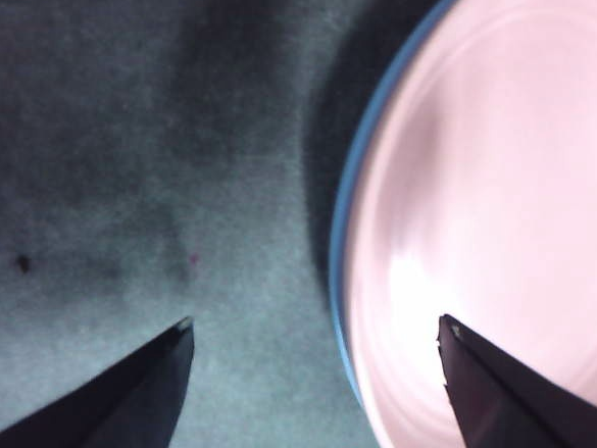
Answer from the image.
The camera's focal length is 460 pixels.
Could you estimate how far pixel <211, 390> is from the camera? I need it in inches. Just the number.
6.0

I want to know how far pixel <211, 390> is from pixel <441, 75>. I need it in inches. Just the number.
4.9

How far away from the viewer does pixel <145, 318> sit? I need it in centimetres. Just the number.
13.9

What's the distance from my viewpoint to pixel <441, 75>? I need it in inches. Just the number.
5.7

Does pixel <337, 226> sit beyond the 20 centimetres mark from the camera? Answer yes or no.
No.

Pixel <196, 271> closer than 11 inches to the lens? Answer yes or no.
Yes.

